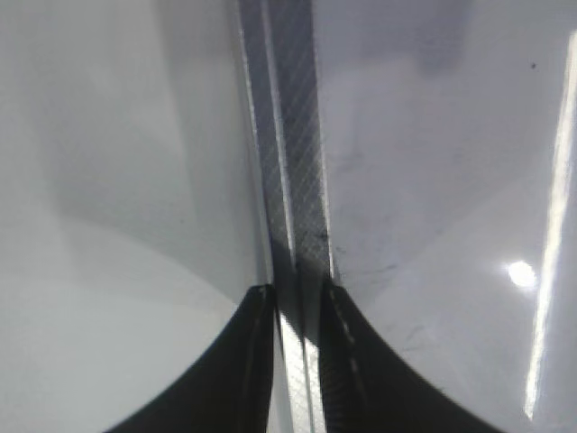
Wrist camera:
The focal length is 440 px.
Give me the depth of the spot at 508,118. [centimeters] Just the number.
11.0
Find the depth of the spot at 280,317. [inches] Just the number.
4.8
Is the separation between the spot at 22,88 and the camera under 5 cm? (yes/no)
No.
